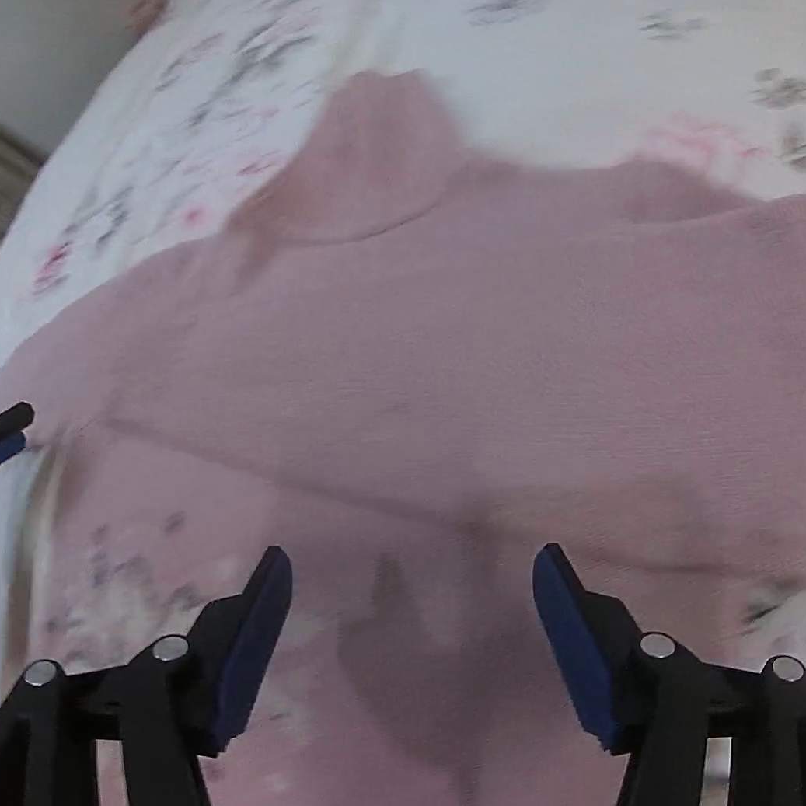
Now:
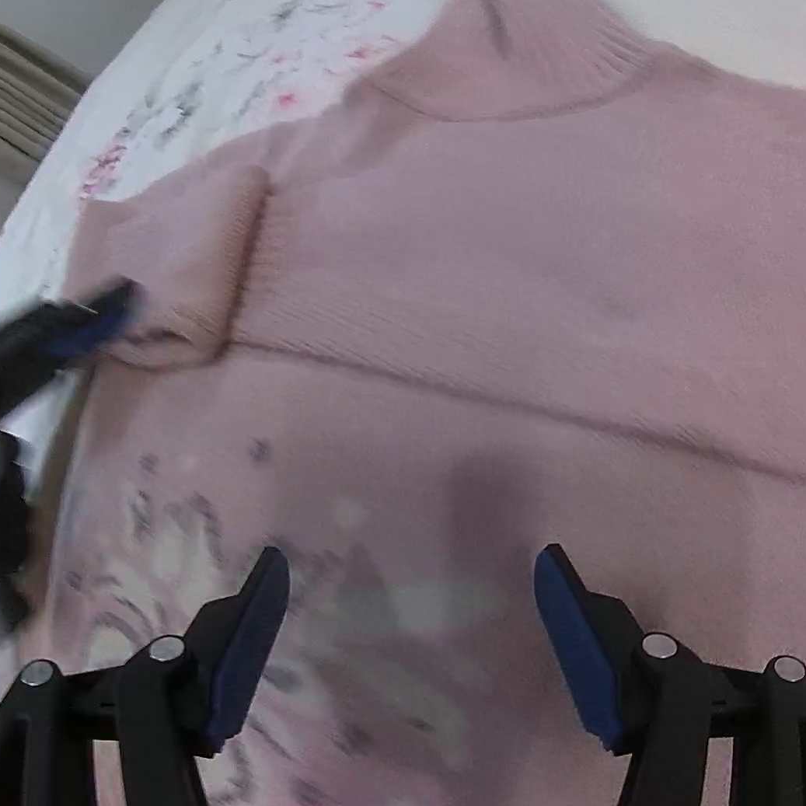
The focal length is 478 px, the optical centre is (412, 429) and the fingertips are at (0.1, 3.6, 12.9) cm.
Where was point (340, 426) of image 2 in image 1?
[224, 505]
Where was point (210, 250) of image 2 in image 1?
[129, 360]
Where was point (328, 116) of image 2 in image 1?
[220, 239]
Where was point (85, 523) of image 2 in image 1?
[53, 579]
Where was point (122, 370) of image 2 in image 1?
[75, 451]
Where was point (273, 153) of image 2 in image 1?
[178, 273]
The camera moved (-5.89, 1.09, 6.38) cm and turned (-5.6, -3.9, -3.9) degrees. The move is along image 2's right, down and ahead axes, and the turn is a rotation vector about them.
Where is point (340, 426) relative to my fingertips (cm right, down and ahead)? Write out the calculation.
Match in image 1: (224, 505)
Lens distortion: too large to triangulate
Depth ≈ 18.4 cm
Right of the camera = (x - centre x) · depth / focal length = (340 - 412) · 18.4 / 478 = -2.8 cm
Down from the camera = (y - centre y) · depth / focal length = (426 - 429) · 18.4 / 478 = -0.1 cm
Offset = (right, down, depth) - fingertips = (-2.8, -0.1, 18.4) - (0.1, 3.6, 12.9) = (-2.9, -3.7, 5.5) cm
Between the fingers? no
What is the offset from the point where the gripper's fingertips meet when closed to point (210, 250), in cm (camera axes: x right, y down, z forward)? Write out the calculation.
Match in image 1: (129, 360)
Lens distortion: too large to triangulate
Depth ≈ 24.7 cm
Right of the camera ≈ -11.8 cm
Down from the camera ≈ -10.4 cm
Offset = (right, down, depth) - fingertips = (-11.8, -10.4, 24.7) - (0.1, 3.6, 12.9) = (-11.9, -14.0, 11.8) cm
Between the fingers? no
